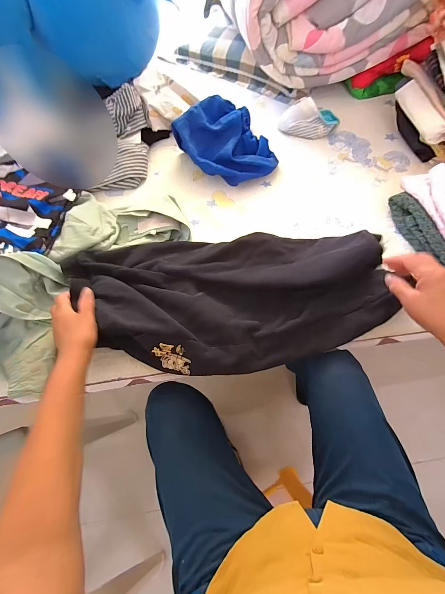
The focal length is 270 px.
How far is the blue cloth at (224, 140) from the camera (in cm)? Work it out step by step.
Opposite edges: (199, 101), (251, 180)
Actual span ≈ 23.3 cm
Apparent span = √((251 − 199)² + (180 − 101)²) = 95 px
Depth = focal length × actual span / apparent span = 270 × 23.3 / 95 = 66.2 cm
